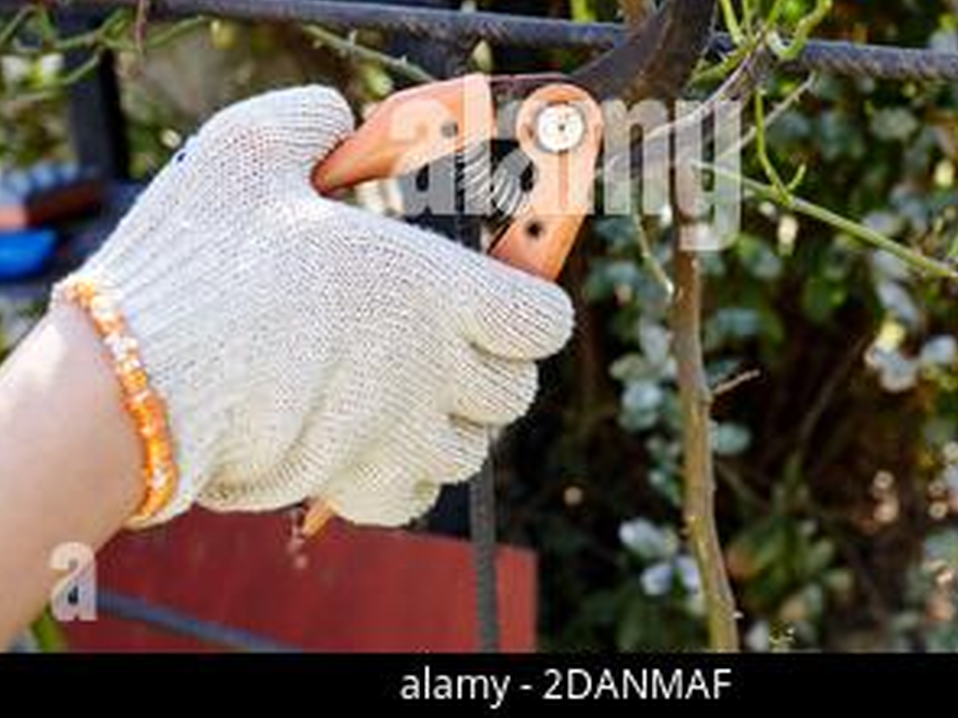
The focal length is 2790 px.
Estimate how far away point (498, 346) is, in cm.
81.8
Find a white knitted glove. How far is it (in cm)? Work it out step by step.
Location: (313, 329)
Edge pixels: (144, 199), (482, 453)
Apparent size = sqrt((482 - 144)**2 + (453 - 199)**2) = 423 px
True size ~ 12.2 cm
Distance = focal length * true size / apparent size = 2790 * 12.2 / 423 = 80.5 cm
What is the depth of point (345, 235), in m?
0.800
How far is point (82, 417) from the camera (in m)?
0.751
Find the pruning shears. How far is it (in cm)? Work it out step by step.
Location: (524, 141)
Edge pixels: (303, 524), (712, 11)
Apparent size = sqrt((712 - 303)**2 + (524 - 11)**2) = 656 px
True size ~ 20.0 cm
Distance = focal length * true size / apparent size = 2790 * 20.0 / 656 = 85.1 cm
